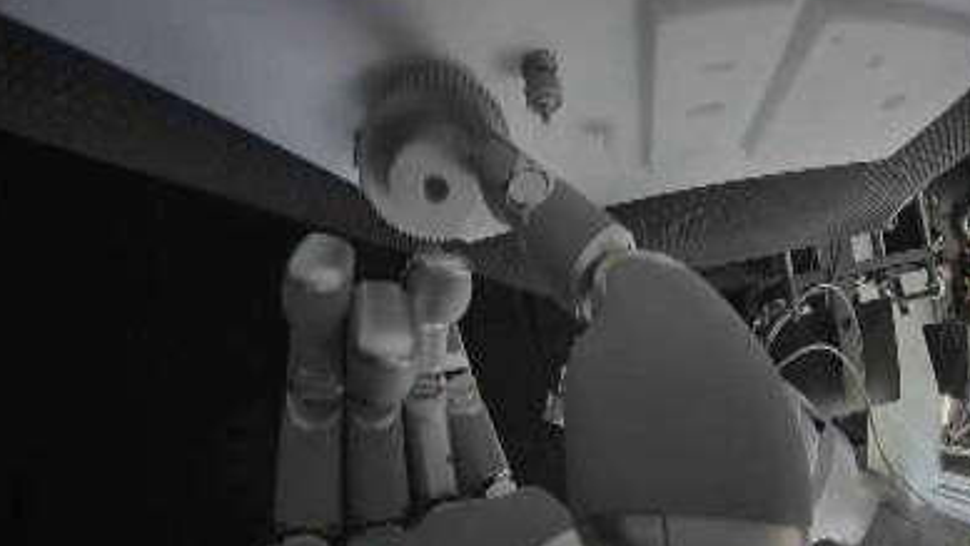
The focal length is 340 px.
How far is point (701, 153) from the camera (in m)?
0.18
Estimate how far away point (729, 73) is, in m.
0.11
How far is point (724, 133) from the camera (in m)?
0.15
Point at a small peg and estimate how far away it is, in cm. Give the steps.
Pixel: (539, 81)
Endpoints: (535, 52), (549, 120)
Apparent size = √((549 - 535)² + (120 - 52)²) = 69 px
Real size ≈ 2.1 cm
Distance from the camera = focal length × real size / apparent size = 340 × 2.1 / 69 = 10.3 cm
